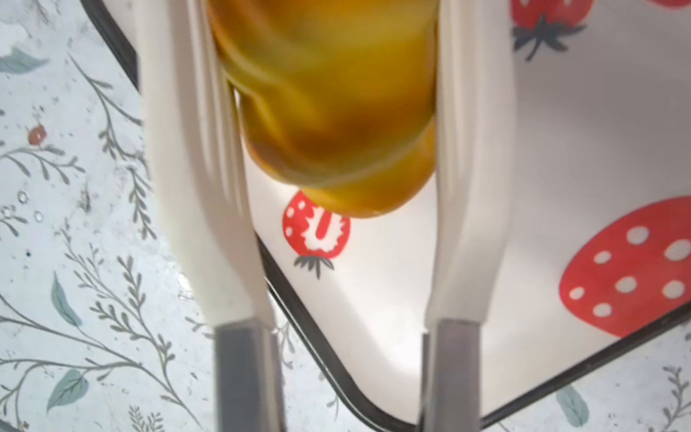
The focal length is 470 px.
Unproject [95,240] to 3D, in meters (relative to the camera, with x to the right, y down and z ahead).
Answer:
(-0.123, 0.012, 0.232)

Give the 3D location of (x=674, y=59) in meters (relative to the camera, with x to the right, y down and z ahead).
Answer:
(0.120, -0.052, 0.173)

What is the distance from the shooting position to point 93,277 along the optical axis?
0.770 ft

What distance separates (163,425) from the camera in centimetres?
23.6

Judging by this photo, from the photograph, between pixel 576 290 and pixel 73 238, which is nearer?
pixel 576 290

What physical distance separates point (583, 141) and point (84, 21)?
0.719 feet

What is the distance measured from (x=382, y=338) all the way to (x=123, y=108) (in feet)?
0.51

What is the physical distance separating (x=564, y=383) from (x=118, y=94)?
22.6cm

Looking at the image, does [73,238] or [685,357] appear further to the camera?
[73,238]

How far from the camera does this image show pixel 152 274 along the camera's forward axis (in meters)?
0.23

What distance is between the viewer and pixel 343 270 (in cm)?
20.5

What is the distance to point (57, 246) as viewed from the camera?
237 millimetres

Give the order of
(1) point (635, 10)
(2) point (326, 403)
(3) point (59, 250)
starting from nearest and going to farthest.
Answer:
(1) point (635, 10) → (2) point (326, 403) → (3) point (59, 250)

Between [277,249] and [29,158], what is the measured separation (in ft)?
0.44

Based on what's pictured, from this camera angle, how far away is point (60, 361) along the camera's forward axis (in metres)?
0.24

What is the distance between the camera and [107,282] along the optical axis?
0.23 meters

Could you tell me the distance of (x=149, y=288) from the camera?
0.752ft

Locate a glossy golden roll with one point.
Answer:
[327, 42]
